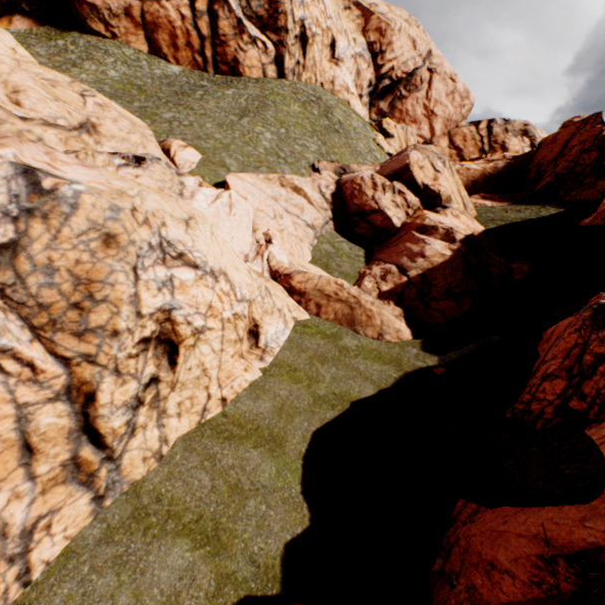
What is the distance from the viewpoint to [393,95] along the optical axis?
60475 mm

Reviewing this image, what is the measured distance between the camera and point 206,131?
89.6 ft

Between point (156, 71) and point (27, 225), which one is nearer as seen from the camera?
point (27, 225)

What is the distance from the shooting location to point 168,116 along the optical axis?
27739 millimetres

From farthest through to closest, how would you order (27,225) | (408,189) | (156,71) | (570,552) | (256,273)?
(156,71), (408,189), (256,273), (27,225), (570,552)

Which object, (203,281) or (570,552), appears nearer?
(570,552)

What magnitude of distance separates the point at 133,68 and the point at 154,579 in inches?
1698

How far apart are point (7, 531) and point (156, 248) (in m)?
6.99

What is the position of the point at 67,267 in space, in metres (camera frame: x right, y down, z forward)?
(-5.61, -0.82, 7.65)

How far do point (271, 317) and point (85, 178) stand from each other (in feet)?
26.8

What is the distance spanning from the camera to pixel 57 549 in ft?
24.7

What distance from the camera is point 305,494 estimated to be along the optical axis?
31.1 feet

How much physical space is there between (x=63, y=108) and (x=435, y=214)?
79.6 ft

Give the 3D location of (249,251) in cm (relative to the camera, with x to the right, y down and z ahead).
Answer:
(-281, -270, 1719)

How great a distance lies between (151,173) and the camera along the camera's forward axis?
13.6 metres

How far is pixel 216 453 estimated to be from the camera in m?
10.0

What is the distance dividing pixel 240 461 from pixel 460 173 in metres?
42.3

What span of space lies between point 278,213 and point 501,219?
20709 mm

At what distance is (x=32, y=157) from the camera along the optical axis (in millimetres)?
8221

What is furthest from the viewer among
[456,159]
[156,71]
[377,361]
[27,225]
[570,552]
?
[456,159]

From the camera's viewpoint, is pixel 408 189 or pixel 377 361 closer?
pixel 377 361

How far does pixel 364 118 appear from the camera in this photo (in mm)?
55729

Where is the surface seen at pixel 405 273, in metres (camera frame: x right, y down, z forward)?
(6.11, -1.68, 19.10)
